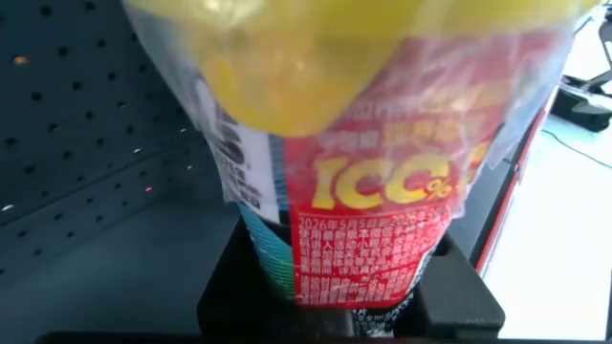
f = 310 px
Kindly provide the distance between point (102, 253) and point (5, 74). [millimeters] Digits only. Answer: 162
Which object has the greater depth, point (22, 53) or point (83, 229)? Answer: point (83, 229)
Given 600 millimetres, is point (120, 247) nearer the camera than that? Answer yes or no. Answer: yes
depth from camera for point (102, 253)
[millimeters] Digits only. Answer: 281
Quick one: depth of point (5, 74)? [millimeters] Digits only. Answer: 188
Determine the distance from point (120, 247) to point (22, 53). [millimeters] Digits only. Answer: 173
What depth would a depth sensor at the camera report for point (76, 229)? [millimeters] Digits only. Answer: 273
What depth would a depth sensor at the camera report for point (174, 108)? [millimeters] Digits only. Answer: 295
